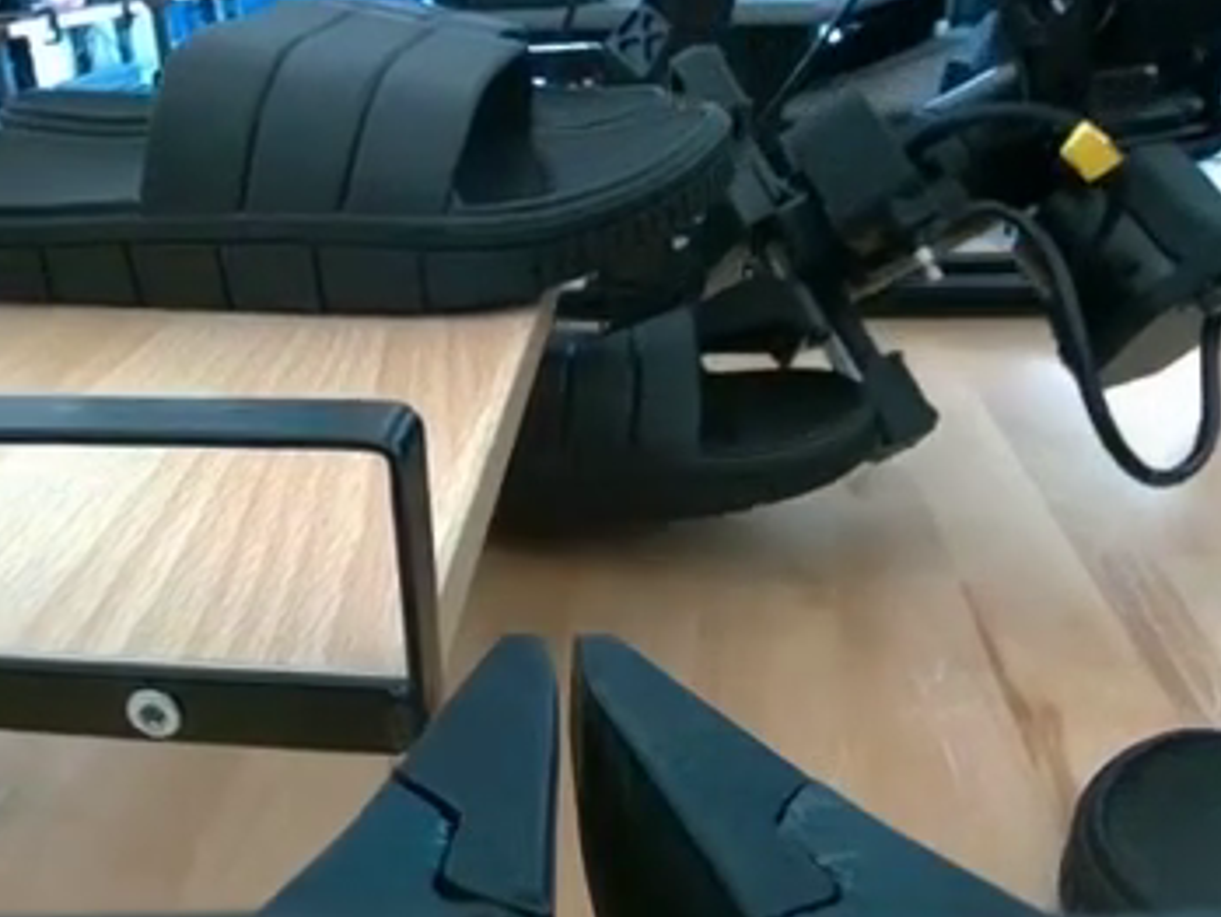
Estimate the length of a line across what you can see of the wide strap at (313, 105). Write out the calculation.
Actual size ≈ 8.9 cm
Edge pixels: (155, 105), (530, 105)
Size in pixels = 530 − 155 = 375 px
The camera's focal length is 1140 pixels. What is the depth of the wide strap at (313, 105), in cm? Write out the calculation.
Depth = focal length × actual size ÷ size in pixels = 1140 × 8.9 ÷ 375 = 27.1 cm
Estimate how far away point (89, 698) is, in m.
0.143
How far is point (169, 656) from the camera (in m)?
0.142
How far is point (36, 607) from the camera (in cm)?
15.4
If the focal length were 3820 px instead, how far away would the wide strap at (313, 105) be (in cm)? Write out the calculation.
Depth = focal length × actual size ÷ size in pixels = 3820 × 8.9 ÷ 375 = 90.7 cm
